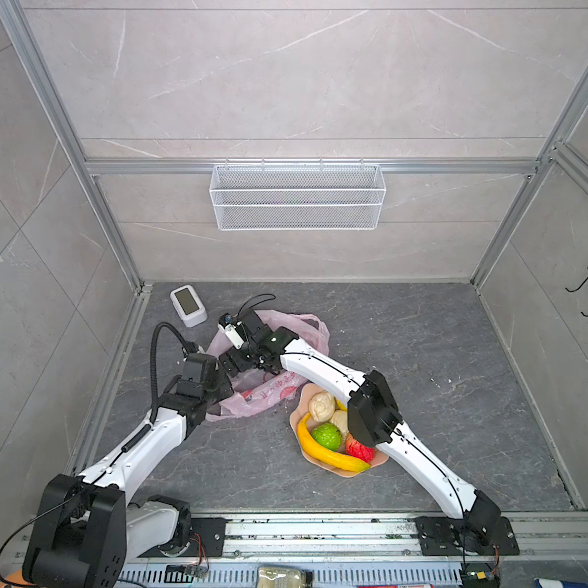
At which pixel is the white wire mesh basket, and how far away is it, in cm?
(239, 202), 90.1 cm
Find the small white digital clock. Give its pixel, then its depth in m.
(189, 306), 1.104 m
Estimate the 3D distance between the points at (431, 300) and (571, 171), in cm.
49.6
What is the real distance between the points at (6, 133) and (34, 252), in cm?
23.5
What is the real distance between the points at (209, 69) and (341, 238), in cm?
56.8
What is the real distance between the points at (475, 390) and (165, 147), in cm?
104.4
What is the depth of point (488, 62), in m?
0.77
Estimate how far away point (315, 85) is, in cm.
80.1
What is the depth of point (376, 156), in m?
0.93
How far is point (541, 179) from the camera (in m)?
0.95
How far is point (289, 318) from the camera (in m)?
0.98
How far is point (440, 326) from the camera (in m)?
1.12
